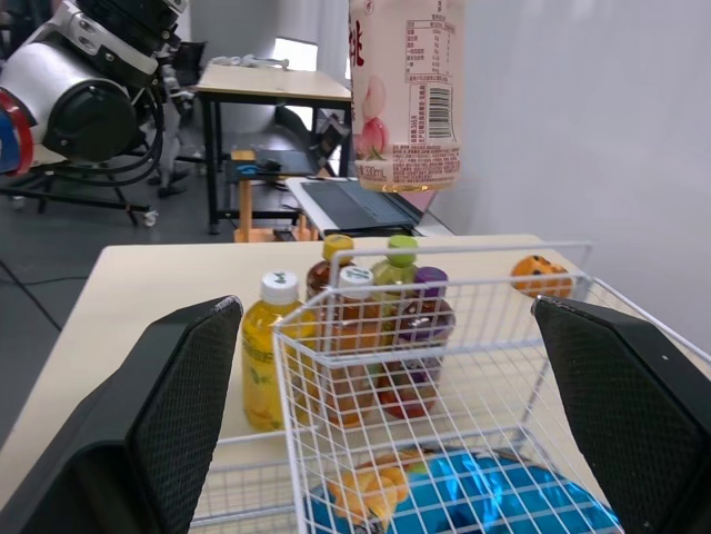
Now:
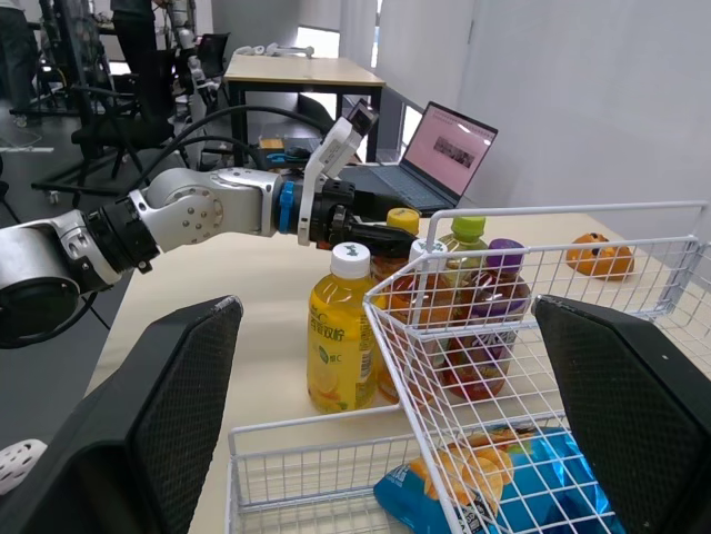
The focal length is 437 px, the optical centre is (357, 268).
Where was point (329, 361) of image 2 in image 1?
[260, 382]
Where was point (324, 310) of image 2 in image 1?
[254, 334]
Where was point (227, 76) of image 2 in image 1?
[200, 86]
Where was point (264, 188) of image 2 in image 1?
moved
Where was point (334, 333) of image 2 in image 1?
[264, 355]
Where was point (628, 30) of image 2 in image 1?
[576, 62]
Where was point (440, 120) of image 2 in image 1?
hidden
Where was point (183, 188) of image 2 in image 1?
moved
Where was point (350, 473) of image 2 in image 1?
[277, 490]
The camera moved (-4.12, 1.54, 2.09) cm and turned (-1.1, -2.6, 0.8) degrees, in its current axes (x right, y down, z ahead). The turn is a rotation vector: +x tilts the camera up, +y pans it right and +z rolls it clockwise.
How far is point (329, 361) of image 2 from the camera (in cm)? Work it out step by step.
Match in image 1: (260, 382)
Lens distortion: small
Without the rotation = (260, 382) rotated by (1.1, 2.6, -0.8) degrees = (283, 373)
Shift in x = 283 − 329 = -46 px
Pixels from centre = 283 − 357 = -74 px
Depth = (focal length × move right − pixels from centre × move ahead) ÷ shift = (437 × (-4.12) − (-74) × 2.09) ÷ (-46) = (-1800.44 − (-154.66)) ÷ (-46) = -1645.78 ÷ (-46) = 35.8 cm
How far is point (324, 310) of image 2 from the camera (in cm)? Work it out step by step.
Match in image 1: (254, 334)
Lens distortion: small
Without the rotation = (254, 334) rotated by (1.1, 2.6, -0.8) degrees = (276, 326)
Shift in x = 276 − 324 = -48 px
Pixels from centre = 276 − 357 = -81 px
Depth = (focal length × move right − pixels from centre × move ahead) ÷ shift = (437 × (-4.12) − (-81) × 2.09) ÷ (-48) = (-1800.44 − (-169.29)) ÷ (-48) = -1631.15 ÷ (-48) = 34.0 cm
